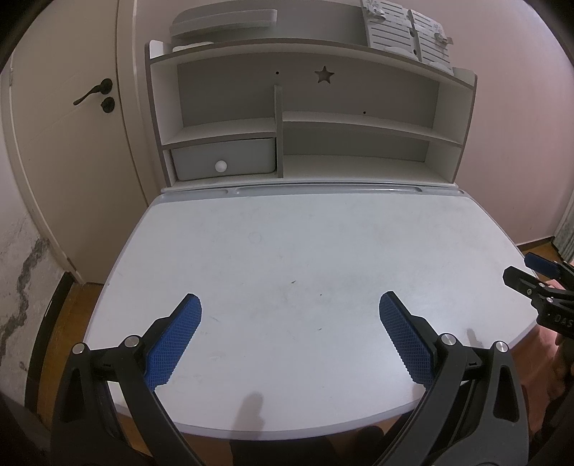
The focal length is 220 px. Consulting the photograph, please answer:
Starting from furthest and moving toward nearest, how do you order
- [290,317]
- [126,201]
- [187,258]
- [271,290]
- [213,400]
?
[126,201] > [187,258] > [271,290] > [290,317] > [213,400]

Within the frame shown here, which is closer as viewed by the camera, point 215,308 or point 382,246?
point 215,308

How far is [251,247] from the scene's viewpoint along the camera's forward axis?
30.1 cm

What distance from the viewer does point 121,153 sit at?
524 mm

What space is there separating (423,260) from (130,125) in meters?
0.790

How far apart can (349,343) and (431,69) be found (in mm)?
525

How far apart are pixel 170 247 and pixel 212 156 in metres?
0.219

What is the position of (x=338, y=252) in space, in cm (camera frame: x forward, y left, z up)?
(29.4, -6.8, -2.6)

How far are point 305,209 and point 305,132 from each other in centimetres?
27.0

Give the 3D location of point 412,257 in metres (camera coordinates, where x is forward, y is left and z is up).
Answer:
(0.284, -0.181, -0.035)

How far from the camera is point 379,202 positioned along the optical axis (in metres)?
0.392

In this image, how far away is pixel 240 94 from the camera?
1.473 ft

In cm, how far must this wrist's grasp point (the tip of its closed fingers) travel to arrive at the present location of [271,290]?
12.1

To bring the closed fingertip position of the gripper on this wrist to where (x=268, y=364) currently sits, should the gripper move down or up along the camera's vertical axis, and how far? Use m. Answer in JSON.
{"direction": "down", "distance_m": 0.088}

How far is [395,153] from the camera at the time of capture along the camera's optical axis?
57.3cm

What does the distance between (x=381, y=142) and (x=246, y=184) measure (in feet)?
1.327

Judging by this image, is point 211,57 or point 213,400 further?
point 211,57

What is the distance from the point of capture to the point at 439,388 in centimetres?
4.1

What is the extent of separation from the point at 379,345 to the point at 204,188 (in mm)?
413

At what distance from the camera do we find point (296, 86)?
44.8 cm

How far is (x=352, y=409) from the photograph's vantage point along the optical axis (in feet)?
0.465

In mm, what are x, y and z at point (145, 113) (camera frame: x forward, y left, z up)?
(463, 408, 344)

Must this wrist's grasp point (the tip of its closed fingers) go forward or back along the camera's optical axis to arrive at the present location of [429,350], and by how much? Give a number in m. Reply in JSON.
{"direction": "back", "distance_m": 0.071}

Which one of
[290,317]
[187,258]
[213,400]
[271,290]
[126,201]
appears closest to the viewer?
[213,400]

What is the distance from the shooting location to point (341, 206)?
37.9 centimetres

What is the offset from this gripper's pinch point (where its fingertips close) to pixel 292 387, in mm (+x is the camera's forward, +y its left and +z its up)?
(31, -4, -103)

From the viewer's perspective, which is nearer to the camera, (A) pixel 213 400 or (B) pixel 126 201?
(A) pixel 213 400
